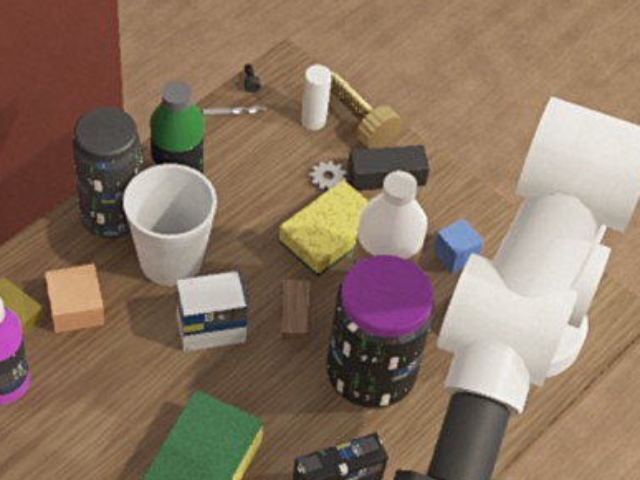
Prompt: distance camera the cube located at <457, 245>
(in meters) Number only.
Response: 1.46

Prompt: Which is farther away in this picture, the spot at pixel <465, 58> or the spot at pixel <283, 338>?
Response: spot at pixel <465, 58>

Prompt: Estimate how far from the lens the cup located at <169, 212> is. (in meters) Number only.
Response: 1.45

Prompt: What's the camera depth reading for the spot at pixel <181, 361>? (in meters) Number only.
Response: 1.40

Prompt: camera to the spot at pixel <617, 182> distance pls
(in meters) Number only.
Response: 1.10

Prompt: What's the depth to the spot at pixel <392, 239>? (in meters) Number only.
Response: 1.33

